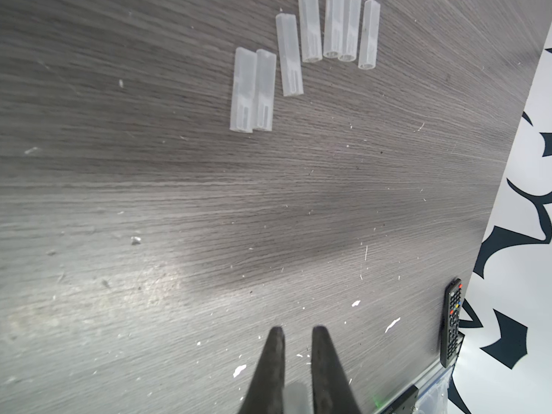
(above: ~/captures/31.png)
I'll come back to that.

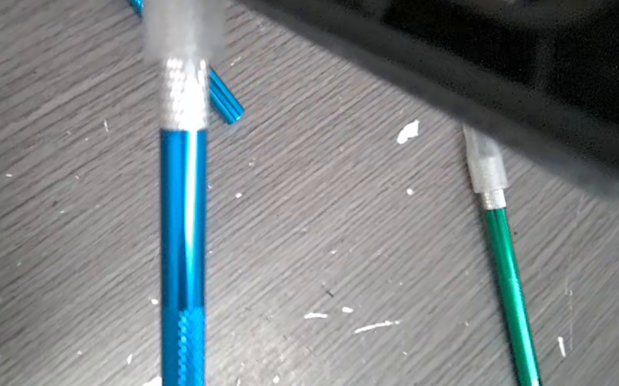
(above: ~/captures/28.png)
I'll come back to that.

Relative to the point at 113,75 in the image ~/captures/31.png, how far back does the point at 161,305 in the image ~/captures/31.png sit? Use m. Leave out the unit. 0.041
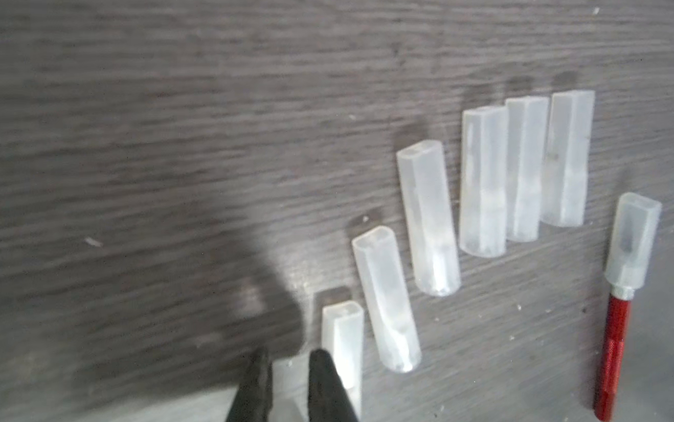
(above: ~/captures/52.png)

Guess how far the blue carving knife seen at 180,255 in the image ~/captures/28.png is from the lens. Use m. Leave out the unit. 0.073
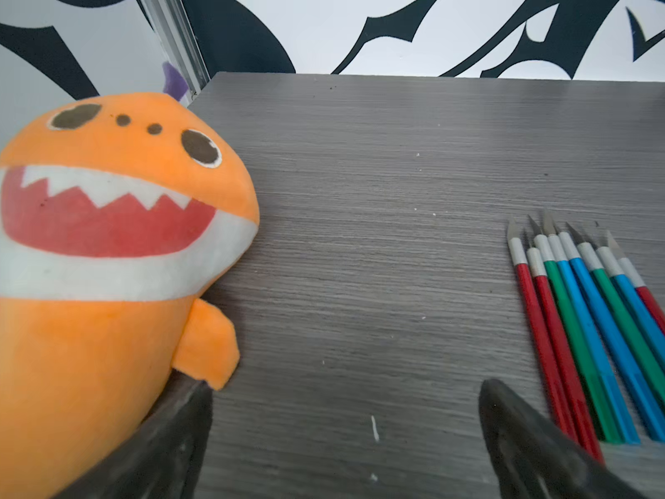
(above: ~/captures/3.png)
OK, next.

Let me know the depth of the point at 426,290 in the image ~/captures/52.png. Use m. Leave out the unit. 0.104
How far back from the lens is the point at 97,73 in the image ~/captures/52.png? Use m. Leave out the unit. 0.052
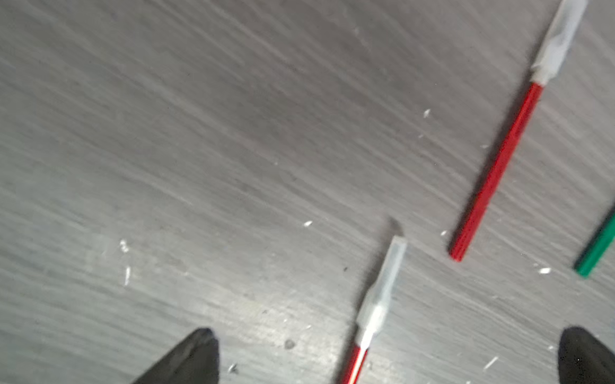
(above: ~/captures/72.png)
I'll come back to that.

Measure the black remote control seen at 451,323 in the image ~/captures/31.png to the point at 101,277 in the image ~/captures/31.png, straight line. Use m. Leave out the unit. 0.538
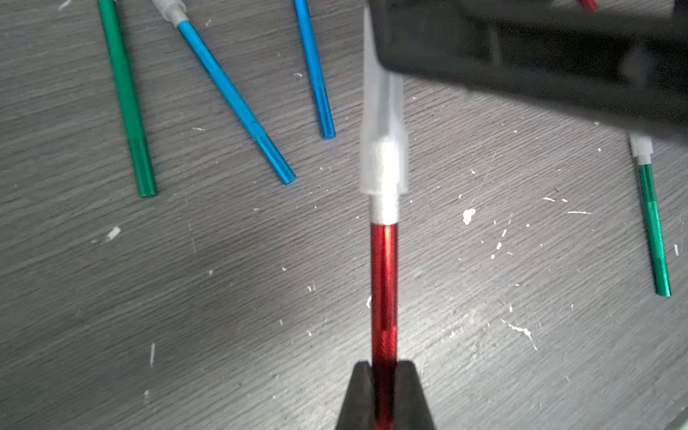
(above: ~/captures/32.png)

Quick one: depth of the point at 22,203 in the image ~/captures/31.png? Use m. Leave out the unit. 0.109
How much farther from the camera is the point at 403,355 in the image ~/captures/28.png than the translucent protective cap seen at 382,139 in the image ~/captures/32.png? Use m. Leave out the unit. 0.139
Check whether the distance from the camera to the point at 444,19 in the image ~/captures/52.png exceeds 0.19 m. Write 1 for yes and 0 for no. 0
